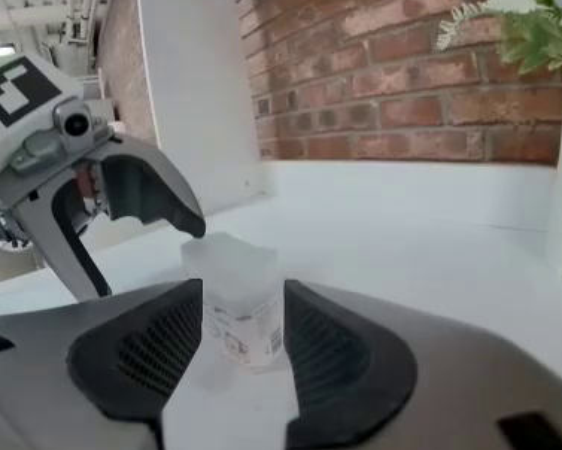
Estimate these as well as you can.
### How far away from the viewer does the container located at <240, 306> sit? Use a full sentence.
The container located at <240, 306> appears at a camera distance of 129 millimetres.

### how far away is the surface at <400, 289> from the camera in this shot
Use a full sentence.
The surface at <400, 289> is at a depth of 222 millimetres.

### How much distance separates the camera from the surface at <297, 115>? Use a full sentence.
The depth at the surface at <297, 115> is 501 millimetres.

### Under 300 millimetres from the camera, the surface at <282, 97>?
nope

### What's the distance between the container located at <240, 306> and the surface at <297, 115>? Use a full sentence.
The actual distance between the container located at <240, 306> and the surface at <297, 115> is close to 488 millimetres.

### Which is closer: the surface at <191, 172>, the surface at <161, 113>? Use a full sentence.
Of the surface at <161, 113> and the surface at <191, 172>, the one nearer the lens is the surface at <161, 113>.

